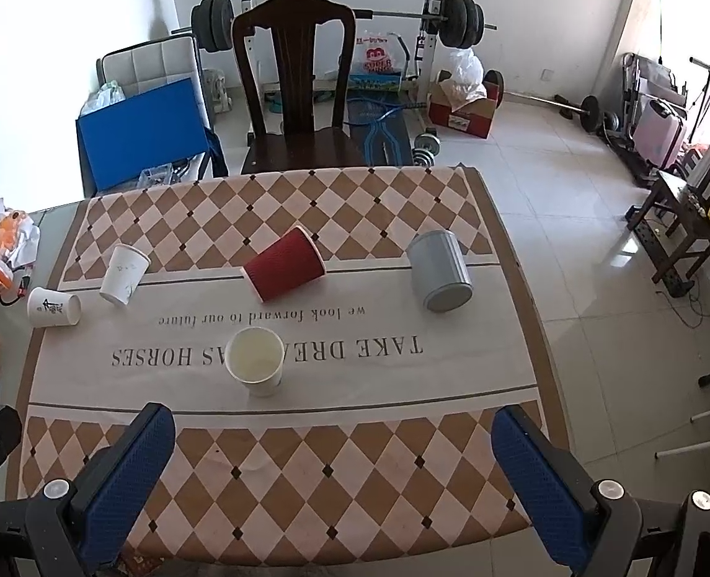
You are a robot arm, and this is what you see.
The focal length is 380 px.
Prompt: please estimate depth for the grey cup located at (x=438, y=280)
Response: 21.2in

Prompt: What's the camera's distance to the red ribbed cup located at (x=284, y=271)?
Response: 21.3in

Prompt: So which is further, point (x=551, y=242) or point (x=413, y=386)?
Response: point (x=551, y=242)

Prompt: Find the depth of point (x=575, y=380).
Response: 49.7in

